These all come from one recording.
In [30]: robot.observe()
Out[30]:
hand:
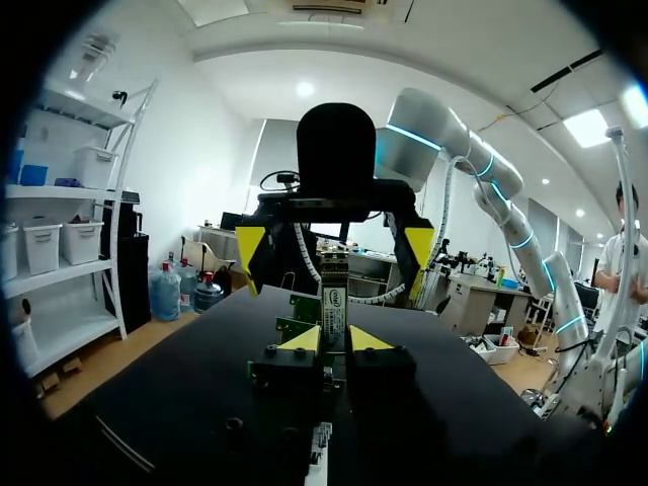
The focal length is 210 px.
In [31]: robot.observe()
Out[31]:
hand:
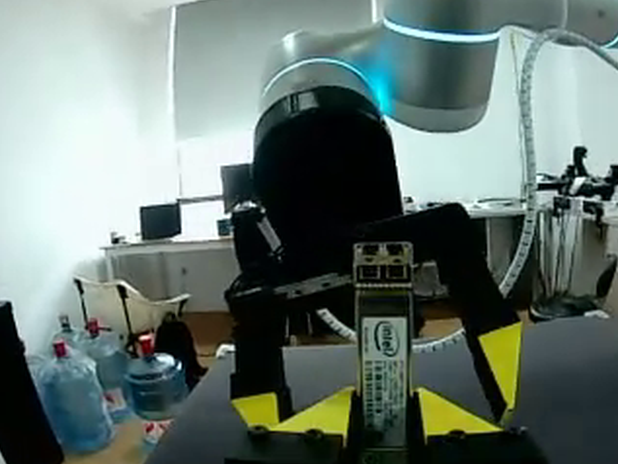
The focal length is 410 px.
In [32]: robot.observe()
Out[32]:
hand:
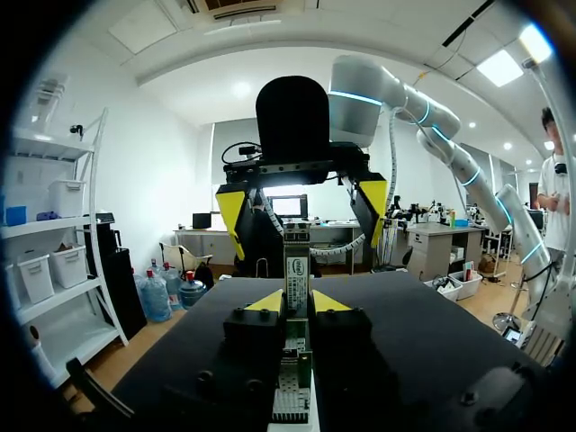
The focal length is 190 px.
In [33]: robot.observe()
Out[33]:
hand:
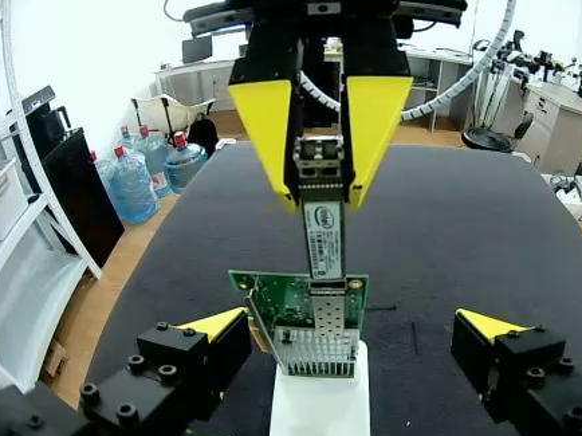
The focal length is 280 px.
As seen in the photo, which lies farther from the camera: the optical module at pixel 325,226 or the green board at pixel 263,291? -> The green board
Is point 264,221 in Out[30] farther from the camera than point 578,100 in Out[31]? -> Nope
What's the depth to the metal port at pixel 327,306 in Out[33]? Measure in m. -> Approximately 0.14 meters
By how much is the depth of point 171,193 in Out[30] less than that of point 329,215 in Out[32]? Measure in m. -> 1.23 meters
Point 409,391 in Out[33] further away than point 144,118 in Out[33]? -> Nope
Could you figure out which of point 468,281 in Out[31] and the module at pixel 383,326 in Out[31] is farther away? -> Point 468,281 in Out[31]
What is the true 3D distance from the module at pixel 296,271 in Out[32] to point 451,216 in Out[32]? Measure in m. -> Approximately 2.38 meters
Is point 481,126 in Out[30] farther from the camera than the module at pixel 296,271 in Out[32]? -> Yep
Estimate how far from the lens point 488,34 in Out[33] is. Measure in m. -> Approximately 1.81 meters
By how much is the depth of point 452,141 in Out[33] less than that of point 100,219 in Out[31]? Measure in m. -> 0.47 meters
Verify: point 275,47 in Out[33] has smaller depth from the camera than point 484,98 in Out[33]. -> Yep
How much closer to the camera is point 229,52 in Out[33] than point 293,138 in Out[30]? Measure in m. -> 0.65 meters
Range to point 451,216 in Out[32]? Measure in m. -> Approximately 1.67 meters
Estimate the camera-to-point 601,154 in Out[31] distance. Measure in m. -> Approximately 2.53 meters
